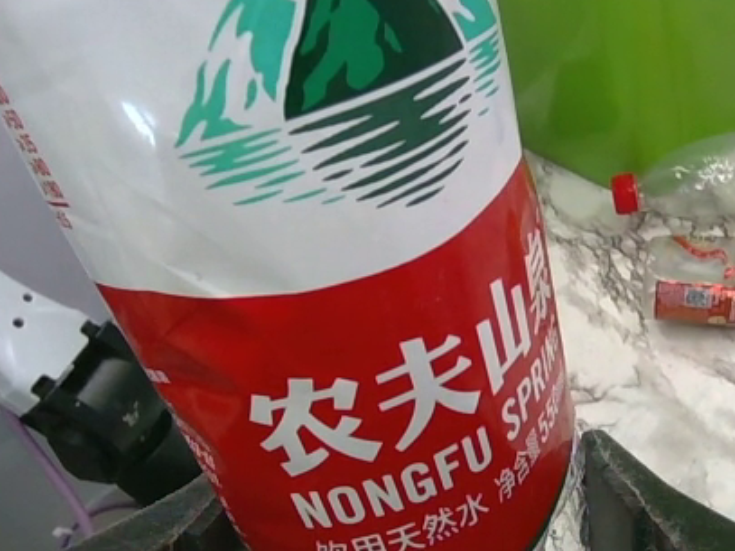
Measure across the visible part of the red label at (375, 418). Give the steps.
Real span ≈ 5.4 cm
Edges: (205, 469), (561, 363)
Apparent span = √((561 − 205)² + (469 − 363)²) = 371 px
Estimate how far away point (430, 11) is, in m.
0.075
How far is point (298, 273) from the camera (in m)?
0.079
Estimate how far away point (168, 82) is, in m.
0.069
